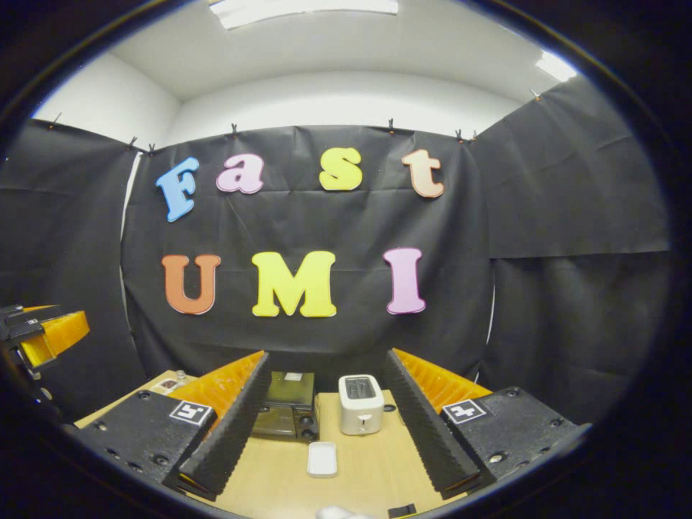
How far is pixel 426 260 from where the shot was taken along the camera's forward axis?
938 mm

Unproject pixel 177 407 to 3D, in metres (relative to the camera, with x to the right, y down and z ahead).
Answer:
(-0.063, 0.065, 0.053)

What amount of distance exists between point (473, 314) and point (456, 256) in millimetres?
303

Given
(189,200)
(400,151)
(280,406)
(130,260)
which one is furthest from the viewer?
(400,151)

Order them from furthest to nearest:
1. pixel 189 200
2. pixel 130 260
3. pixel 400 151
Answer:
pixel 400 151
pixel 189 200
pixel 130 260

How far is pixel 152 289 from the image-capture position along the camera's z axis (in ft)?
2.395

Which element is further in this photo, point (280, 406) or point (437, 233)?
point (437, 233)

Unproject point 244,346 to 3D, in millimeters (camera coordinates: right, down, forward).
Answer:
(-429, 424, 863)

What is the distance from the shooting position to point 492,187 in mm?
902

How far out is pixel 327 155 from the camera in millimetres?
994

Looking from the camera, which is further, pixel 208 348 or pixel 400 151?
pixel 400 151

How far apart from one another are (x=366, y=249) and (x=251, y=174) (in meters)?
0.660

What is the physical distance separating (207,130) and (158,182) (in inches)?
19.62

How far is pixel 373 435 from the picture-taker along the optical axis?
1.623 ft

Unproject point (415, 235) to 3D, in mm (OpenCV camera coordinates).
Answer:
(299, -117, 959)

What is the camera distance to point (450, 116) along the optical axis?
1.142 metres

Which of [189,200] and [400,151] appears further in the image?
[400,151]

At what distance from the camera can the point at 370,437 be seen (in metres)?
0.485

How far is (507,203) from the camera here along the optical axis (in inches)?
31.67

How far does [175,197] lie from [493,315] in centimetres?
159.2

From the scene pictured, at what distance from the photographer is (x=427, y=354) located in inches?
35.36

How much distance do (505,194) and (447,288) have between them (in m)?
0.553

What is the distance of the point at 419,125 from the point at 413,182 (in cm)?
52.7
